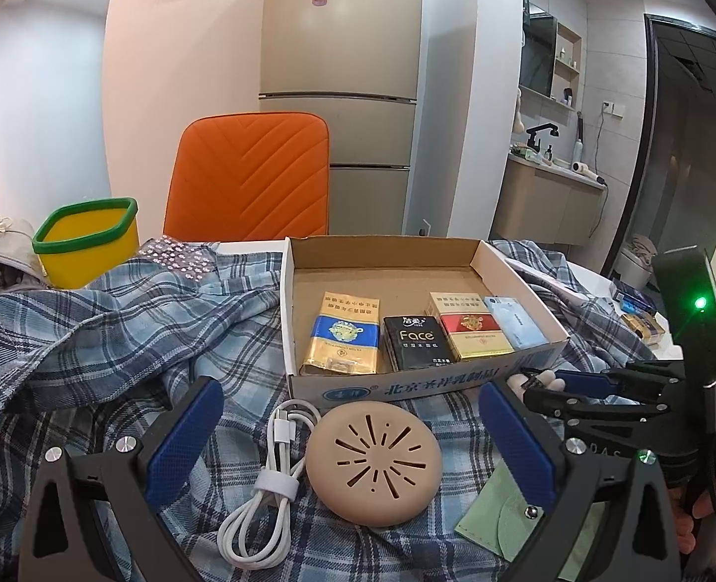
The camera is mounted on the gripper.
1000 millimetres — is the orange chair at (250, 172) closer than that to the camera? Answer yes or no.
yes

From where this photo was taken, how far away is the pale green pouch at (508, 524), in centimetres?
12.5 centimetres

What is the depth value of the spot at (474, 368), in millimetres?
203 millimetres

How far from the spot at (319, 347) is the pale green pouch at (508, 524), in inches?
7.1 inches

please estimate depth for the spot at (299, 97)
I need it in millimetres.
797 millimetres

